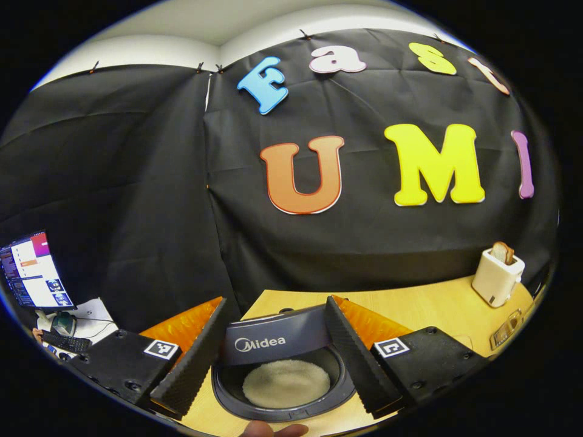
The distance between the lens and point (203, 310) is 116 mm.
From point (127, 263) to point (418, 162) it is 1142 mm.
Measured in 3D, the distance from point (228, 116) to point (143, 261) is 829 mm.
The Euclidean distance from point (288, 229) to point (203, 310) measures 586 mm.
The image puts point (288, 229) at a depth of 699 mm.
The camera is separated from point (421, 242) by 528 mm.
